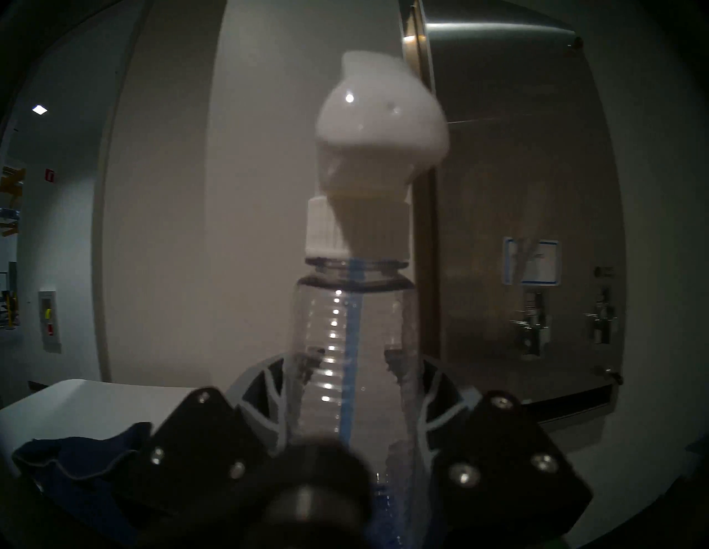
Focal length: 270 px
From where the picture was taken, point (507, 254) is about 316 mm away.
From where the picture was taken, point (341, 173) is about 84 mm away.
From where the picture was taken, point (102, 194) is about 591 mm away.
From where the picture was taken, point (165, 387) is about 537 mm away.
